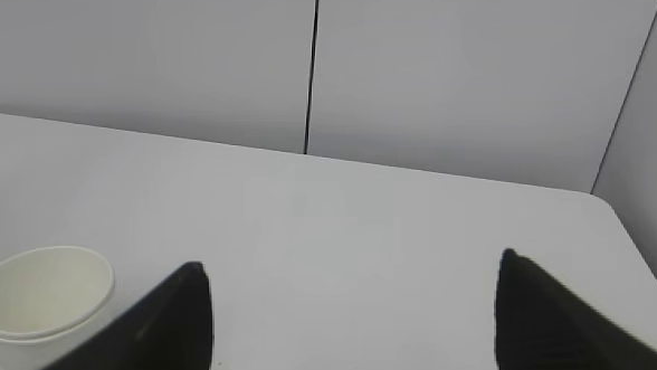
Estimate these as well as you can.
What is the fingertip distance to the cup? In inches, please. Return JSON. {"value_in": 11.7}
